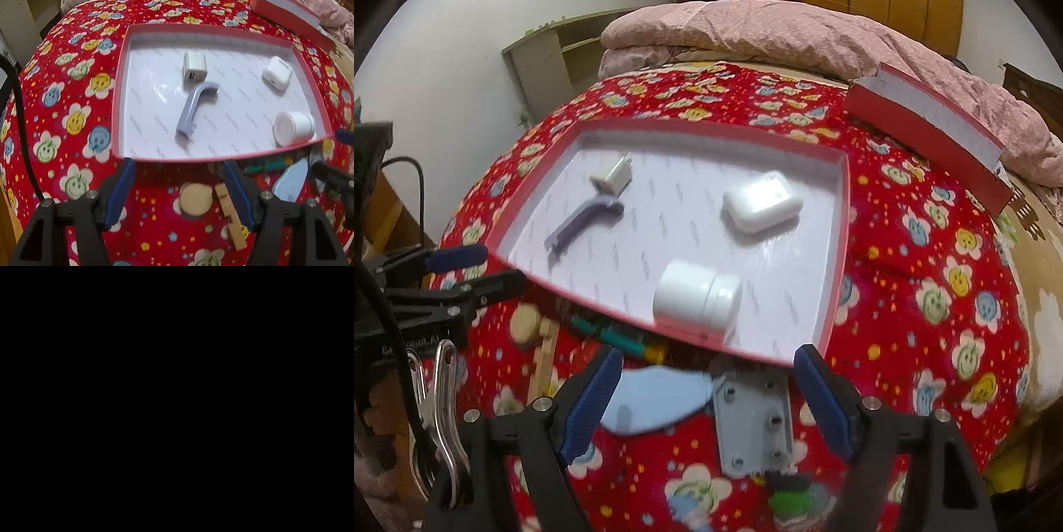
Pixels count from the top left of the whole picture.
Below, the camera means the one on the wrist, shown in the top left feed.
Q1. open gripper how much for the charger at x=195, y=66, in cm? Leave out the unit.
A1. 3

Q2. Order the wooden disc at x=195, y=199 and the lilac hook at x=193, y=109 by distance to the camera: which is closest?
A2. wooden disc

